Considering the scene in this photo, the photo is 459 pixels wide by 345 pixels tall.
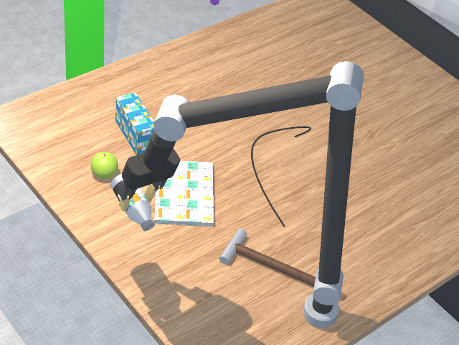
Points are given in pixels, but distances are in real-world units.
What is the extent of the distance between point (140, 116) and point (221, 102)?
0.78 m

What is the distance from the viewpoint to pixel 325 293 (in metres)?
2.10

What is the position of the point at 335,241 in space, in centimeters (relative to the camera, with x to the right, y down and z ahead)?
(23.4, 15.3, 199.4)

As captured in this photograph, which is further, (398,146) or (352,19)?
(352,19)

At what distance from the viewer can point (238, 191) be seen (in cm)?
248.4

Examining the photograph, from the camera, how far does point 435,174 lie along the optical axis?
2.62 meters

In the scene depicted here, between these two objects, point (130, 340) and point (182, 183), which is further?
point (130, 340)

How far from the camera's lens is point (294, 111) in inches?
108.28

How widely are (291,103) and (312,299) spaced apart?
644 millimetres

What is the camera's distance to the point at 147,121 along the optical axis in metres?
2.51

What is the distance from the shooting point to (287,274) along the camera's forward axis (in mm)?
2280

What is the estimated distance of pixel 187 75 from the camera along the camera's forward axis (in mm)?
2817

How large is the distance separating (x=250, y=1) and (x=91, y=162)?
256.3 centimetres

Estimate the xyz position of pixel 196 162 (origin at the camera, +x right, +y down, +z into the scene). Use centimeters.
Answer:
(-9.3, -2.9, 252.8)

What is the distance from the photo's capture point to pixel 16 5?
179.26 inches

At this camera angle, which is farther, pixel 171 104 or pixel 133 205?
pixel 133 205

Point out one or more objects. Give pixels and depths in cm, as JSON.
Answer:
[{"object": "bottle", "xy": [135, 205], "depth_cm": 204.2}, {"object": "hammer", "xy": [262, 259], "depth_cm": 229.3}]

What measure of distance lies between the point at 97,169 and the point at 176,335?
1.772ft
